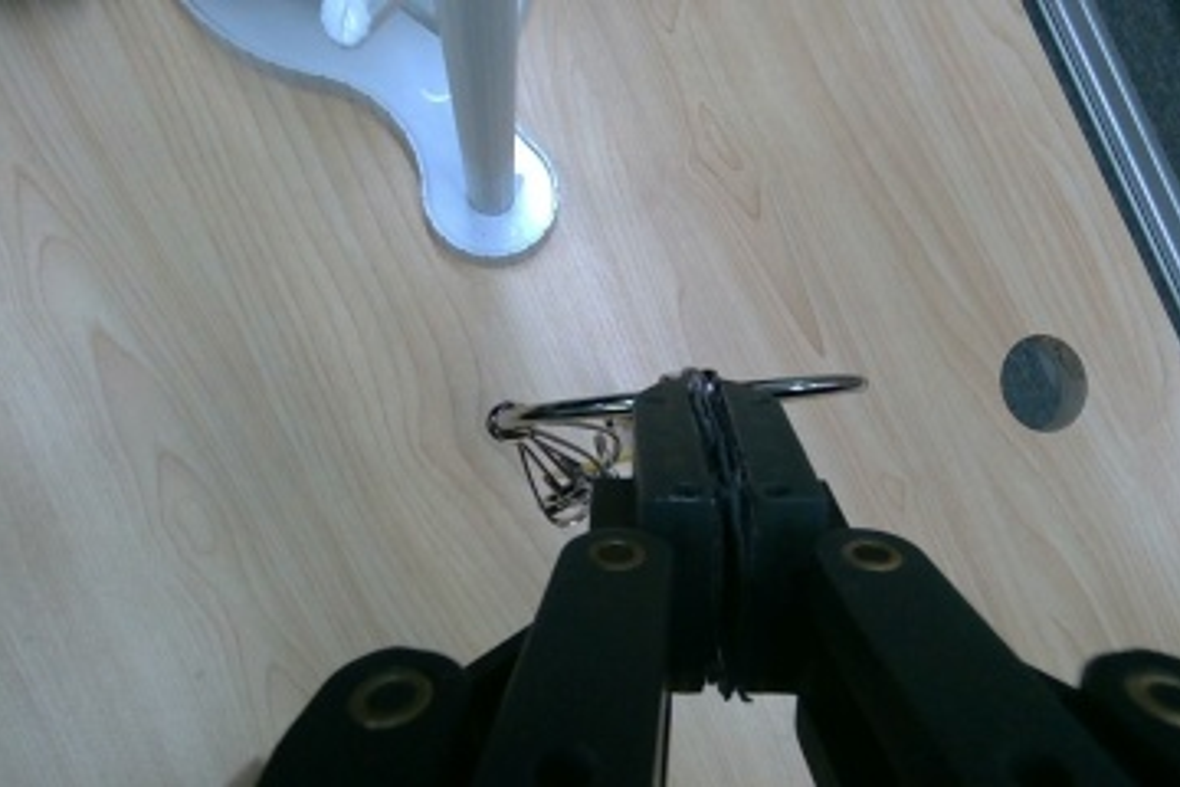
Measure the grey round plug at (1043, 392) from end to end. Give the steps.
True size ≈ 4.8 cm
Opposite edges: (1043, 336), (1043, 431)
Size in pixels = 431 - 336 = 95 px
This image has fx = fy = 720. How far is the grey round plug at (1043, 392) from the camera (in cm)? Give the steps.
Distance = focal length * true size / size in pixels = 720 * 4.8 / 95 = 36.4 cm
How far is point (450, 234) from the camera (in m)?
0.30
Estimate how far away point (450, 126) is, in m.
0.30
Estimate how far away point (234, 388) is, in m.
0.29
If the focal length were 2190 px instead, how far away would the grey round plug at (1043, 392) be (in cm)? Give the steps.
Distance = focal length * true size / size in pixels = 2190 * 4.8 / 95 = 110.7 cm
